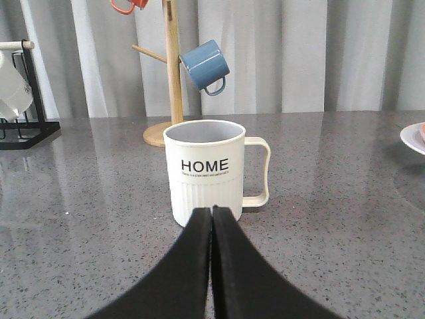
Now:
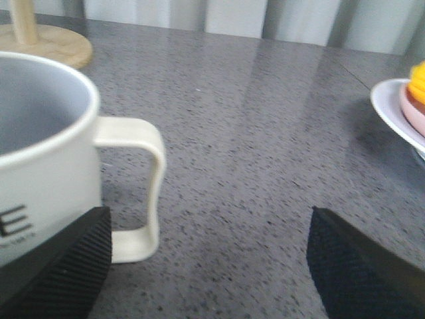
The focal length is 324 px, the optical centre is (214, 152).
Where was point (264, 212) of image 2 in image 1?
[326, 195]
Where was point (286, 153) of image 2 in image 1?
[341, 171]
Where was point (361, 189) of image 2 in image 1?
[393, 185]
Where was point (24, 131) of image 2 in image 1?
hidden
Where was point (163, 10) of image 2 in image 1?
[251, 103]
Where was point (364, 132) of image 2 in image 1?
[402, 158]
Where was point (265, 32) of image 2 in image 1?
[327, 107]
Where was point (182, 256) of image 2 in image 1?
[281, 210]
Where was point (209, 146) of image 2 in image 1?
[291, 170]
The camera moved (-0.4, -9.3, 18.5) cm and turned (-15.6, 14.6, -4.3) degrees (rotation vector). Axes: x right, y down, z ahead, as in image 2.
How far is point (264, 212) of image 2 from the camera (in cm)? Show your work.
Same point in image 1: (326, 195)
Lens distortion: small
Corrected for the turn = (326, 195) rotated by (15.6, -14.6, 4.3) degrees = (239, 111)
Disparity in y = 111 − 212 = -101 px
Pixels from centre = 111 − 152 = -41 px
Depth = (focal length × move down − pixels from centre × move ahead) / disparity = (324 × (-9.3) − (-41) × 18.5) / (-101) = (-3013.2 − (-758.5)) / (-101) = -2254.7 / (-101) = 22.3 cm
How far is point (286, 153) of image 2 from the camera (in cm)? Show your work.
Same point in image 1: (341, 171)
Lens distortion: small
Corrected for the turn = (341, 171) rotated by (15.6, -14.6, 4.3) degrees = (255, 89)
Disparity in y = 89 − 153 = -64 px
Pixels from centre = 89 − 152 = -63 px
Depth = (focal length × move down − pixels from centre × move ahead) / disparity = (324 × (-9.3) − (-63) × 18.5) / (-64) = (-3013.2 − (-1165.5)) / (-64) = -1847.7 / (-64) = 28.9 cm
